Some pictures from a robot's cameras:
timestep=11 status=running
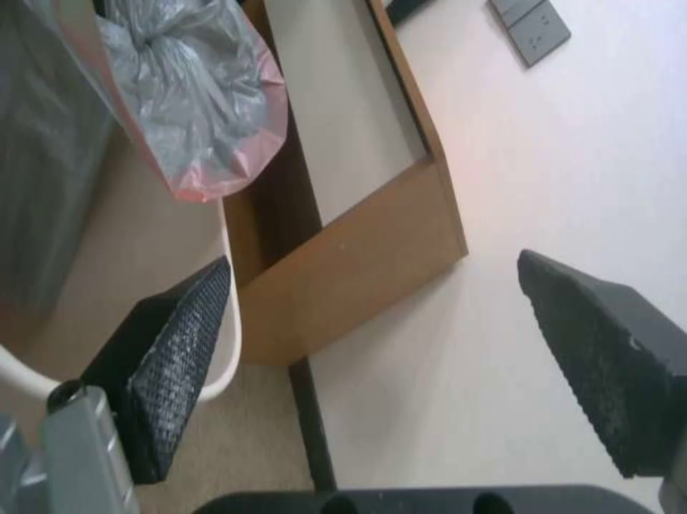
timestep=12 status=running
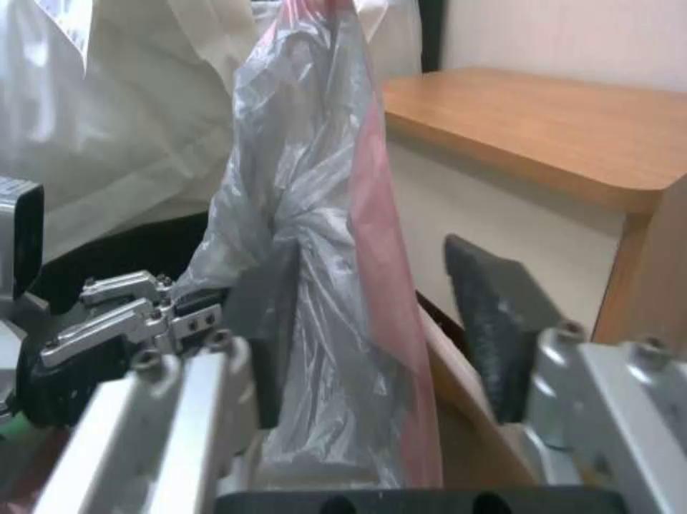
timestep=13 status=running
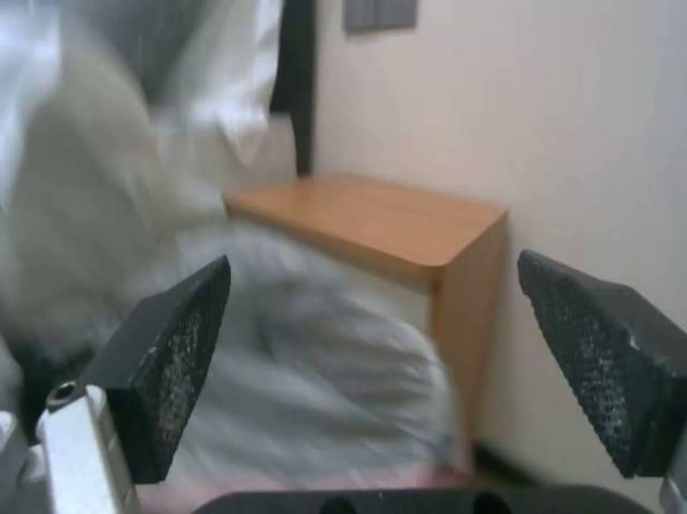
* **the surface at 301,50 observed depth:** 81.3cm
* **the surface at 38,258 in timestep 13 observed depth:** 32.3cm
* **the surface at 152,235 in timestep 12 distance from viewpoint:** 35.2cm
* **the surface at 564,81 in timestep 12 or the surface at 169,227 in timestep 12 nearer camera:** the surface at 169,227 in timestep 12
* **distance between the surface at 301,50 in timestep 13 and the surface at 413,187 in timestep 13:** 36.3cm
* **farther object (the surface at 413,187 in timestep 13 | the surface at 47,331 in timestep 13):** the surface at 413,187 in timestep 13
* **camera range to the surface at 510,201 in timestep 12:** 31.1cm
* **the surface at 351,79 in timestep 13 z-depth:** 78.1cm
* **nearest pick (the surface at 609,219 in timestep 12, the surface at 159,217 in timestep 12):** the surface at 609,219 in timestep 12
